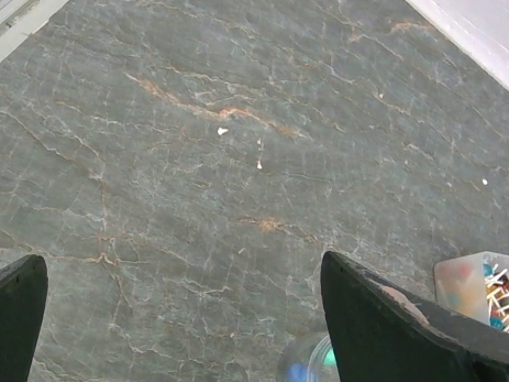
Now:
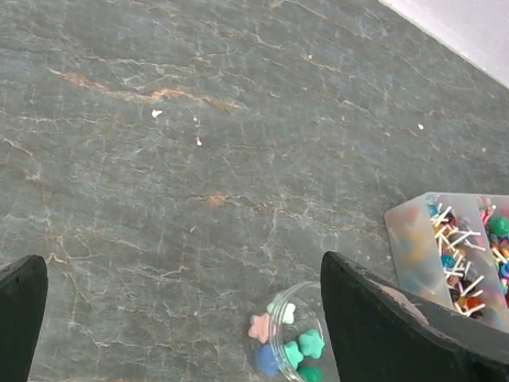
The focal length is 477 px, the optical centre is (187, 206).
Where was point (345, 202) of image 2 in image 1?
[397, 247]
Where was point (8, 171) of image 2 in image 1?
[73, 167]
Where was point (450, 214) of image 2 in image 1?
[504, 277]
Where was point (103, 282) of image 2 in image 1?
[148, 289]
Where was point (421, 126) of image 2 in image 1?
[485, 181]
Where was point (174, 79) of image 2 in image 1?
[243, 100]
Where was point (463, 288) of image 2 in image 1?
hidden
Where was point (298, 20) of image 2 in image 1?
[374, 57]
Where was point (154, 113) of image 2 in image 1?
[220, 131]
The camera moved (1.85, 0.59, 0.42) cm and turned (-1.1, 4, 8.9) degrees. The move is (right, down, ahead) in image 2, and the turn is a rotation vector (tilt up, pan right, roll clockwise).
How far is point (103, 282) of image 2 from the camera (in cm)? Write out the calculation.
In image 1: (148, 289)
Lens distortion: small
Corrected for the turn = (148, 289) rotated by (1.1, -4, -8.9) degrees = (127, 288)
Disparity in x = 127 - 103 = 24 px
Pixels from centre = 127 - 187 = -60 px
Depth = (focal length · move right - pixels from centre · move ahead) / disparity = (477 · 1.85 - (-60) · 0.42) / 24 = (882.45 - (-25.2)) / 24 = 907.65 / 24 = 37.8 cm
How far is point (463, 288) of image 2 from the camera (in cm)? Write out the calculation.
In image 1: hidden, so can't triangulate
Depth by eye ≈ 46.1 cm
